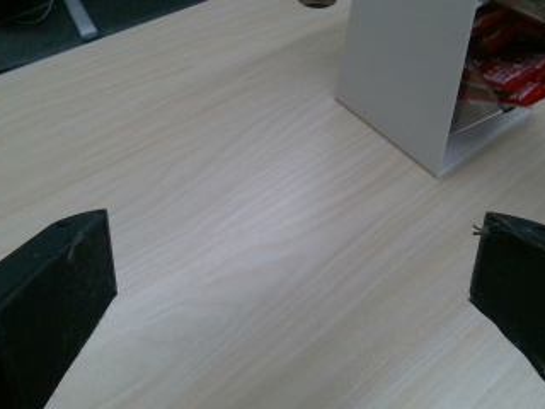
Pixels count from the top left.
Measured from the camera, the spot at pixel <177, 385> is 21.6 cm away.
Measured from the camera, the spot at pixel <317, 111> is 35.7 cm away.
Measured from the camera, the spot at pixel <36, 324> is 6.2 cm away.
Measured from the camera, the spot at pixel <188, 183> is 30.5 cm away.
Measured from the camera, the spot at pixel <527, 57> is 25.2 cm away.
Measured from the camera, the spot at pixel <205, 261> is 26.4 cm away.
